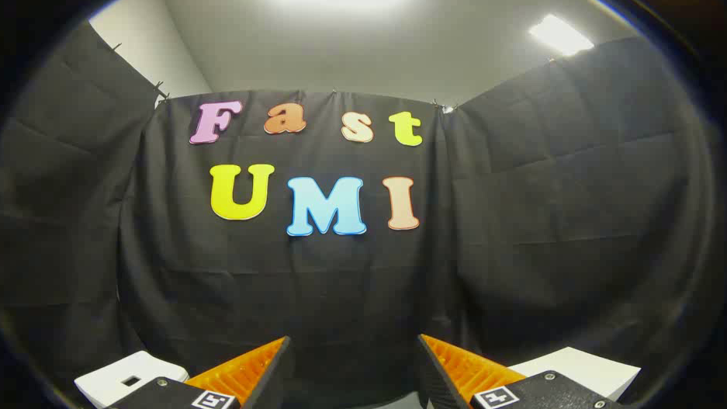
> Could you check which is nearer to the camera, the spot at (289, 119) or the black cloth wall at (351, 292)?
black cloth wall at (351, 292)
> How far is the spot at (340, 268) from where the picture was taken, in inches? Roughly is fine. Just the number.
42
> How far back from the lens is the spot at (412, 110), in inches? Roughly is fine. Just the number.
61
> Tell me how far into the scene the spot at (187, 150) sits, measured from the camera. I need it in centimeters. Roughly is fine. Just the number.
111
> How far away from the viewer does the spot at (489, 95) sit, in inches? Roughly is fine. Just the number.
46
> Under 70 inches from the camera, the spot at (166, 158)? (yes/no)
Yes
